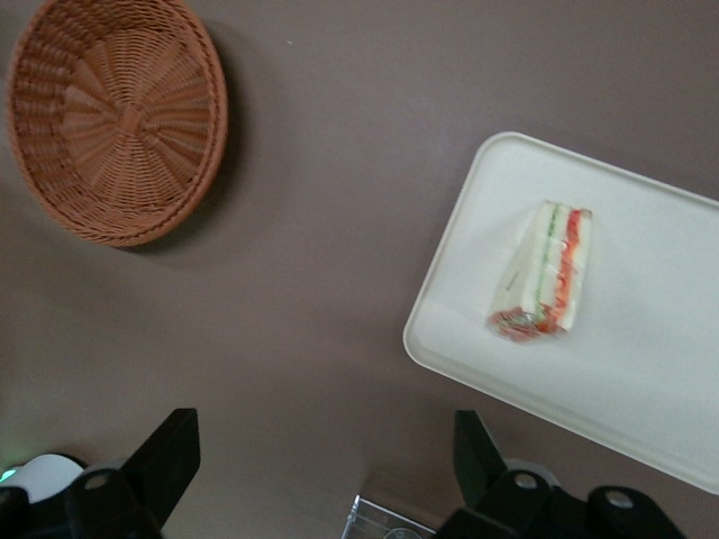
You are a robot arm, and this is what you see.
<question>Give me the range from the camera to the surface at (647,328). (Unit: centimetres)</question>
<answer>43.9 cm</answer>
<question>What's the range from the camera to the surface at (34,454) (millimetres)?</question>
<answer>641 mm</answer>
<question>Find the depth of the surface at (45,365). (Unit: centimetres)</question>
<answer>61.7 cm</answer>
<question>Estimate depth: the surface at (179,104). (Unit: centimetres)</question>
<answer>50.7 cm</answer>
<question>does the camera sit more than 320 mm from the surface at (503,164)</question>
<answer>yes</answer>
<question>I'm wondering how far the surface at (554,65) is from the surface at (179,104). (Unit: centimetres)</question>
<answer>41.2 cm</answer>
